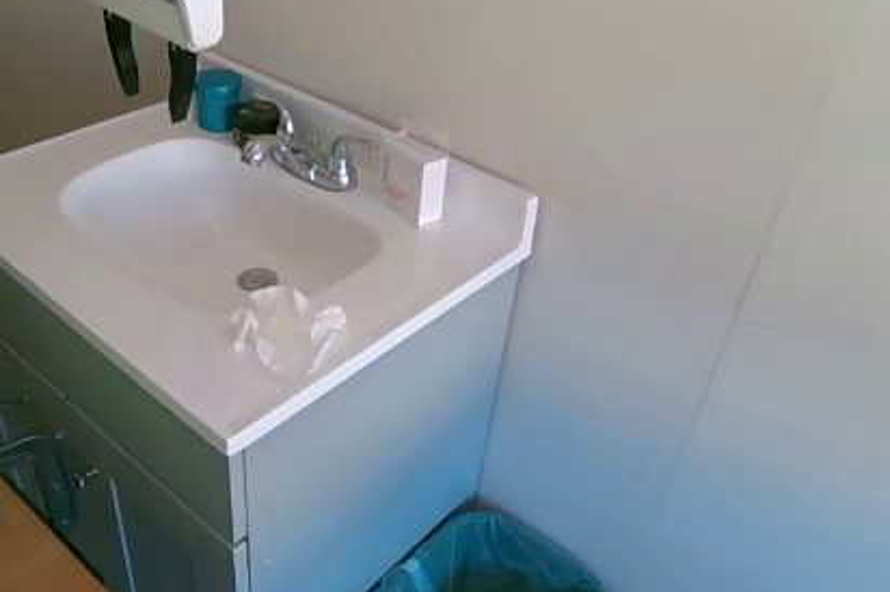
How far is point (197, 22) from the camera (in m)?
0.80
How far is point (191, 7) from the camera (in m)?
0.79
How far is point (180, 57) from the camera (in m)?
0.85
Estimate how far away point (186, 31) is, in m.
0.81
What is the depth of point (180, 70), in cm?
86.1
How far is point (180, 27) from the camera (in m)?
0.81
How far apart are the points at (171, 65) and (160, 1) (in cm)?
6.8
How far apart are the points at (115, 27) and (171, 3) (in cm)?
12.6
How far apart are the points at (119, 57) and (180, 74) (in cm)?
10.1
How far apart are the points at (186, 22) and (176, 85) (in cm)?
8.8
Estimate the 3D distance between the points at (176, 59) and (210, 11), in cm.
7.1
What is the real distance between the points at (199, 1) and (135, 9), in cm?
9.8
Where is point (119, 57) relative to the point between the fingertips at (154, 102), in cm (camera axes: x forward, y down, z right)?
-0.9, -4.8, -3.6
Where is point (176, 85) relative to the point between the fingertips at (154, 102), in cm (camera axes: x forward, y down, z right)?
-6.0, -0.5, 3.6
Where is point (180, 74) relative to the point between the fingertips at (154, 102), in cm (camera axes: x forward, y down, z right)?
-6.5, -1.5, 4.1
